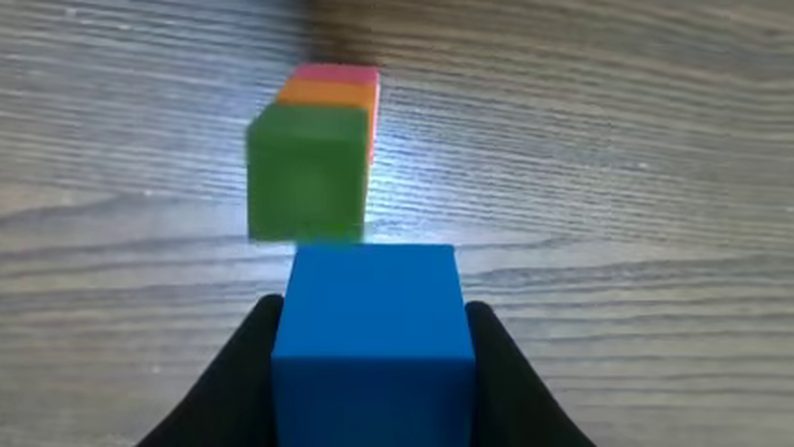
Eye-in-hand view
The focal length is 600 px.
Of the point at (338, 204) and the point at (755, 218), the point at (755, 218) is lower.
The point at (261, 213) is 10.0cm above the table.
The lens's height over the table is 22.5cm.
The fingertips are 13.8cm off the table.
